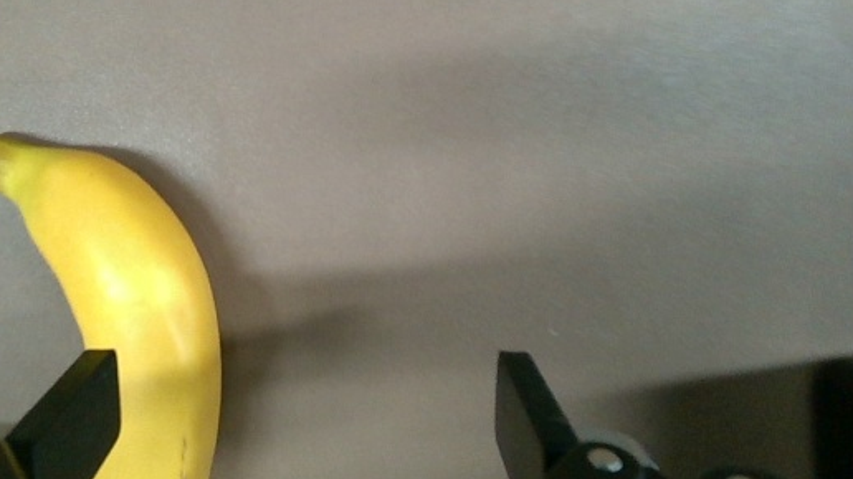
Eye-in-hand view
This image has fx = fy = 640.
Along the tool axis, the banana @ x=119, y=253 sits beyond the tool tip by two centimetres.
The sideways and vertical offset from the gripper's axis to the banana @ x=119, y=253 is five centimetres left and three centimetres up.
